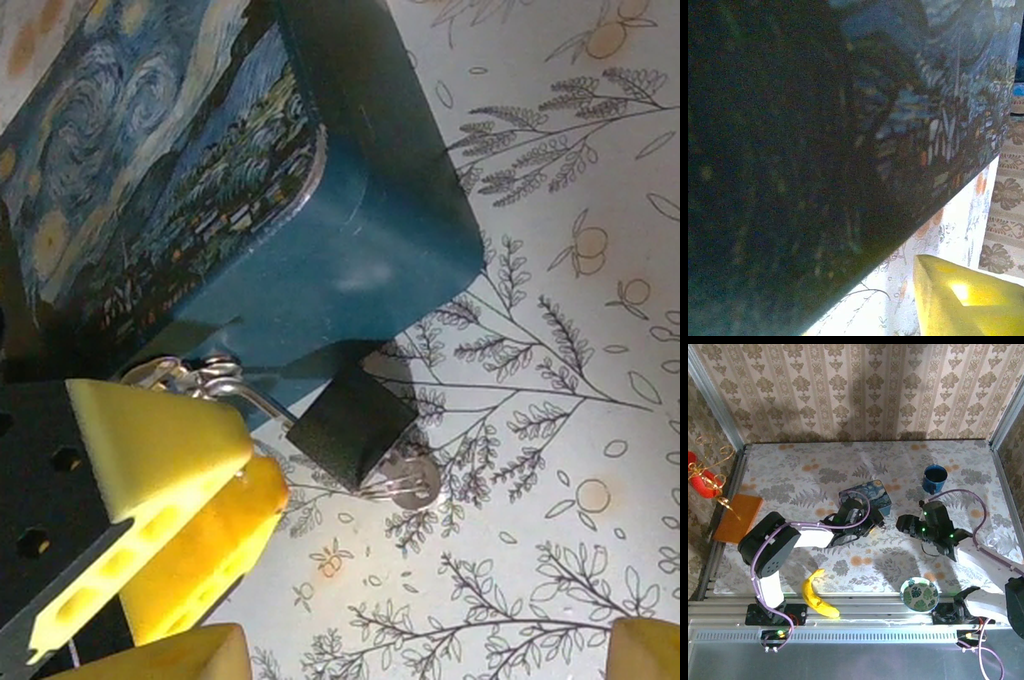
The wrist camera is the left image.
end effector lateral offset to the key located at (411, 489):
Left by 0.3cm.
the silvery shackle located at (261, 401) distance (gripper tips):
12.7cm.
